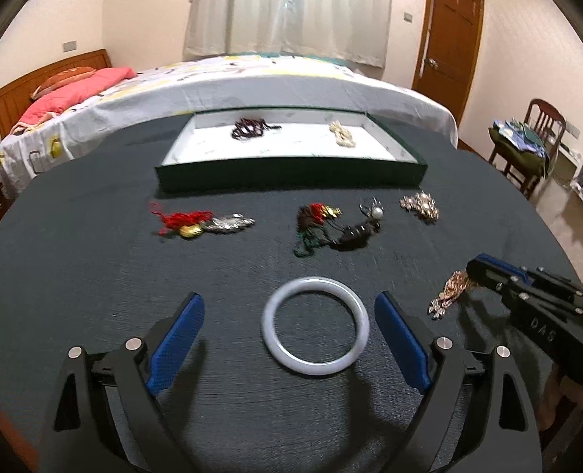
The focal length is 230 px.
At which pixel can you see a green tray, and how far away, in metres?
(289,174), 0.243 metres

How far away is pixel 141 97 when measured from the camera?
18.29 inches

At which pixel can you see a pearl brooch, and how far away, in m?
(377, 212), 0.212 m

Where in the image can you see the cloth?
[403,269]

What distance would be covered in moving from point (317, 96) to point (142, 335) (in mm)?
609

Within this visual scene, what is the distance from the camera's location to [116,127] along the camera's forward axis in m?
0.48

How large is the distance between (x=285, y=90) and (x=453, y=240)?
1.698 ft

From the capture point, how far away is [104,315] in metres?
0.13

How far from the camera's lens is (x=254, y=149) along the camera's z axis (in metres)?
0.31

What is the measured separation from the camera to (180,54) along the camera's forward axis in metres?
1.33

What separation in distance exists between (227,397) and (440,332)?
0.503 feet

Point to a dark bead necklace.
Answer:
(251,128)

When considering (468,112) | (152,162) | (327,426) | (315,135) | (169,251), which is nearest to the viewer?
(327,426)

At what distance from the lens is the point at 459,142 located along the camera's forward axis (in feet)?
6.84

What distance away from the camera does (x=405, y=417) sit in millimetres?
98

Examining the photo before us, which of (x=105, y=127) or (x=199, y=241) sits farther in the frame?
(x=105, y=127)

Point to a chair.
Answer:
[536,105]

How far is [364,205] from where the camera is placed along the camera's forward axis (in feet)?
0.78

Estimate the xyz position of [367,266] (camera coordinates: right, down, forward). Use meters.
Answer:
(0.062, 0.024, 0.182)

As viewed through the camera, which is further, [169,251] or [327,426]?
[169,251]

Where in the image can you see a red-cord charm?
(184, 221)

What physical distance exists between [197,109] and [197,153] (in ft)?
1.04

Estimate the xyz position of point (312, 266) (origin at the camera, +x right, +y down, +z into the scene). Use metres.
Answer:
(0.016, 0.023, 0.179)
